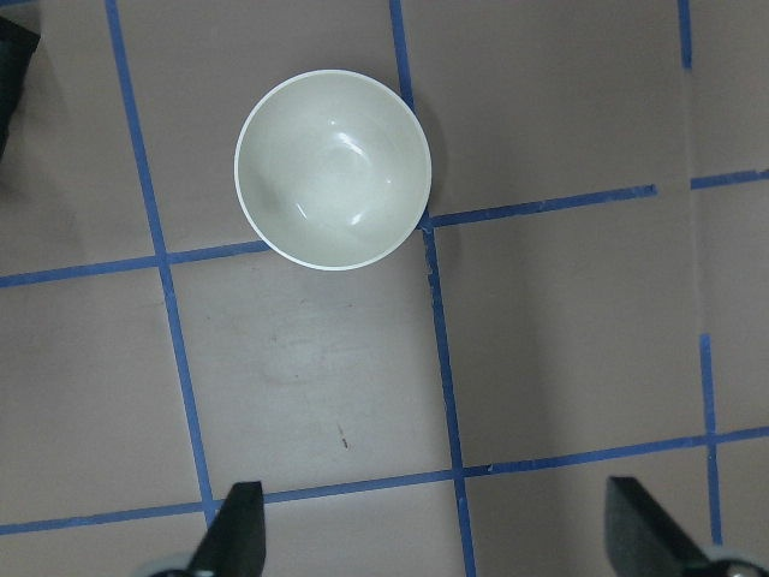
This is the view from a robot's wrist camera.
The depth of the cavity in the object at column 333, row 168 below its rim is 0.06 m.
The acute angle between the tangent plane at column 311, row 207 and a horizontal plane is 2 degrees.
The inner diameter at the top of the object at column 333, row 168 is 0.15 m.
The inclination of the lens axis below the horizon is 83 degrees.
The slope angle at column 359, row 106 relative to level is 58 degrees.
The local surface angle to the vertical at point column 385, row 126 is 34 degrees.
